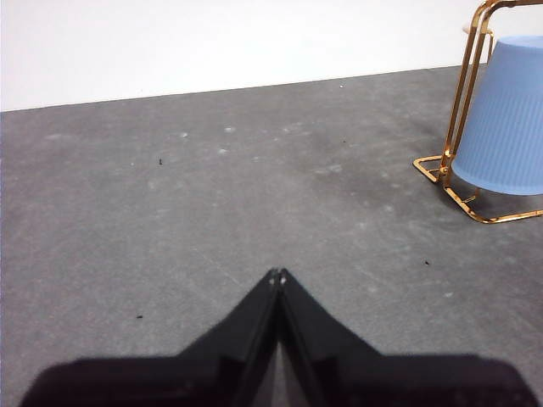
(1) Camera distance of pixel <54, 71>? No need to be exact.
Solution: Looks like 26in.
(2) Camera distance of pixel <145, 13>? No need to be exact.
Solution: Looks like 25in.
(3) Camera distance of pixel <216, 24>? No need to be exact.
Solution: Looks like 26in.
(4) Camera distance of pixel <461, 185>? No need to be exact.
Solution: Looks like 16in.
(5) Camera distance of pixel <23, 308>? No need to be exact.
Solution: Looks like 11in.
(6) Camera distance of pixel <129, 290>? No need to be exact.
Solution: Looks like 12in.
